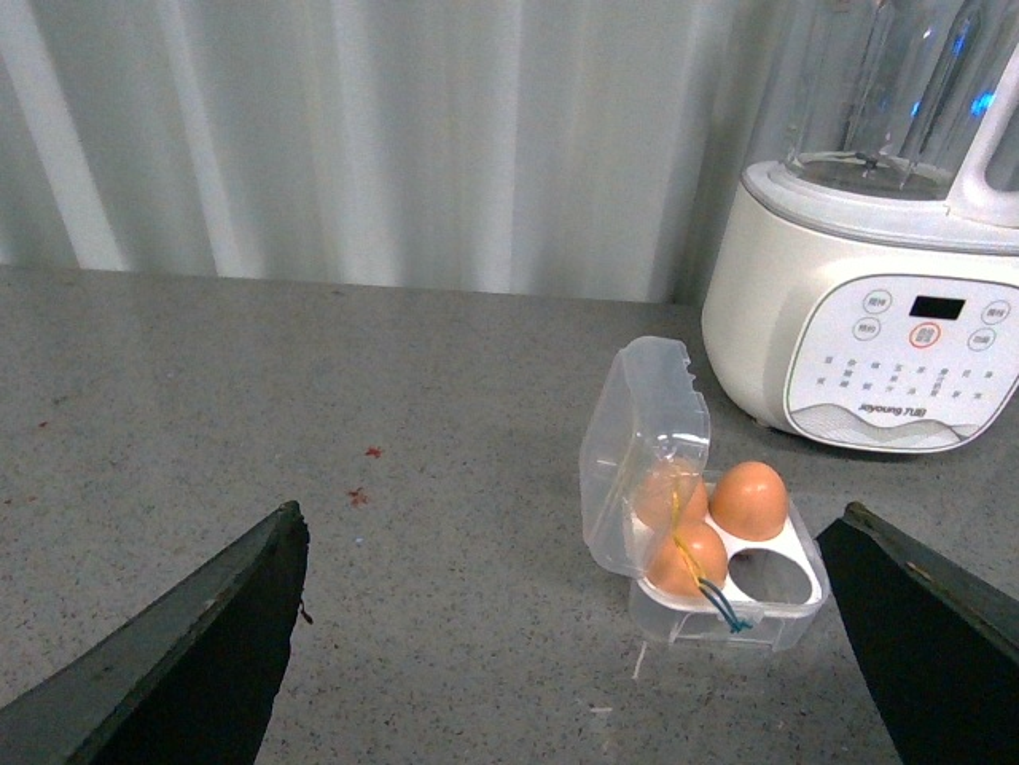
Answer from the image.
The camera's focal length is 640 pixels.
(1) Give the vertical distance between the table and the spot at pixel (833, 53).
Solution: 10.3 inches
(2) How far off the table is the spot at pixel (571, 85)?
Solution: 8.4 inches
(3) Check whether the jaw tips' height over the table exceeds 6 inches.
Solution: yes
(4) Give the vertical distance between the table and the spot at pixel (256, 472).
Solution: 0.0 inches
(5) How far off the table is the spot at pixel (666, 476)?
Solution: 4.3 inches
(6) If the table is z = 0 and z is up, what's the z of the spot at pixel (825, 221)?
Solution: 6.7 inches
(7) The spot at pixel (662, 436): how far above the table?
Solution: 5.1 inches
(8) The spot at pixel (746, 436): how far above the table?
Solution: 0.0 inches
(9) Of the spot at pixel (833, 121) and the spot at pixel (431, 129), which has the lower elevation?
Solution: the spot at pixel (431, 129)
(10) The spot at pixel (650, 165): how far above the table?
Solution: 5.8 inches
